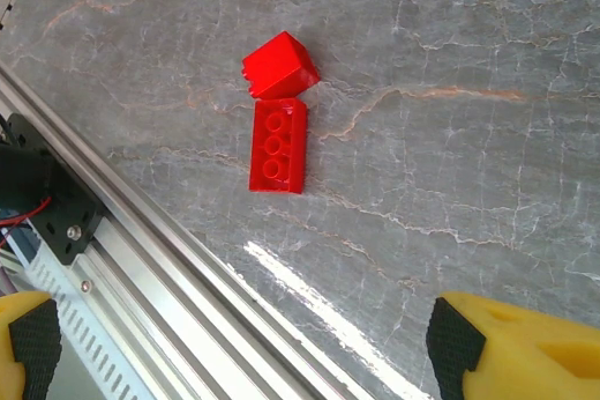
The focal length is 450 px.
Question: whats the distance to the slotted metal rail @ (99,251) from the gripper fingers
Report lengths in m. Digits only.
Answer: 0.351

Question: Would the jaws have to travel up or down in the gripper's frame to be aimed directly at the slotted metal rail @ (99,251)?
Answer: down

